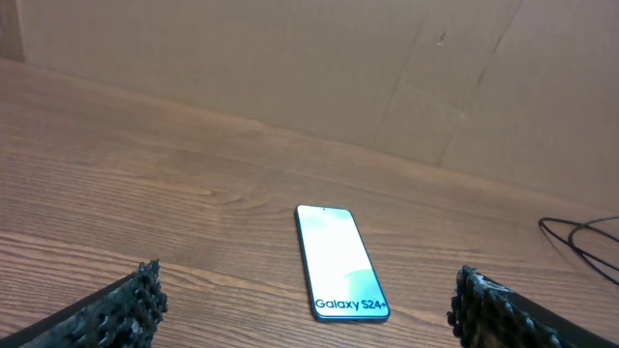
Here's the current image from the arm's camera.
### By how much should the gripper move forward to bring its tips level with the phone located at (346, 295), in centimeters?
14.6 centimeters

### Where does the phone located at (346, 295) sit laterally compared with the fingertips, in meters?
right: 0.035 meters

